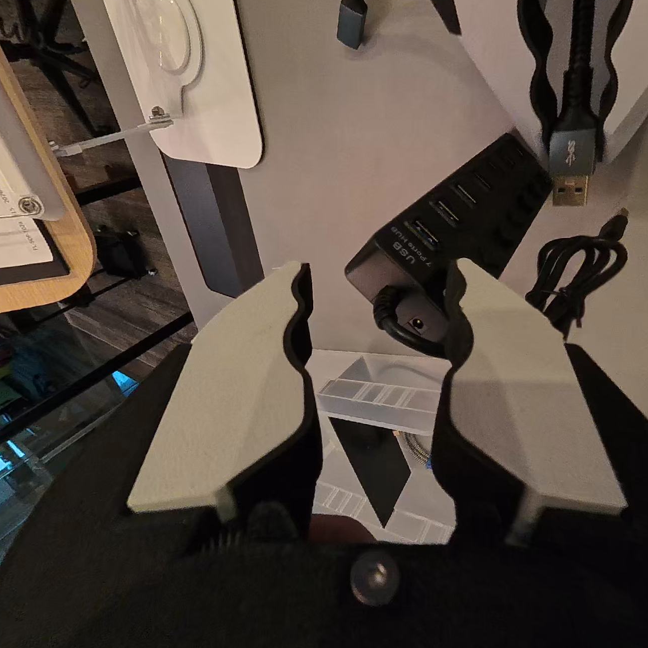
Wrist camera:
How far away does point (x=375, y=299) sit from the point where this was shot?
13.2 centimetres.
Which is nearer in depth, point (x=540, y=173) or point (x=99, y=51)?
It looks like point (x=540, y=173) is nearer.
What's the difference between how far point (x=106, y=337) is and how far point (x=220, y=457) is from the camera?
Estimated 363.5 centimetres.
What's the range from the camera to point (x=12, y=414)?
Roughly 566.6 centimetres from the viewpoint.
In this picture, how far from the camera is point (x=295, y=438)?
Close to 7.3 centimetres.
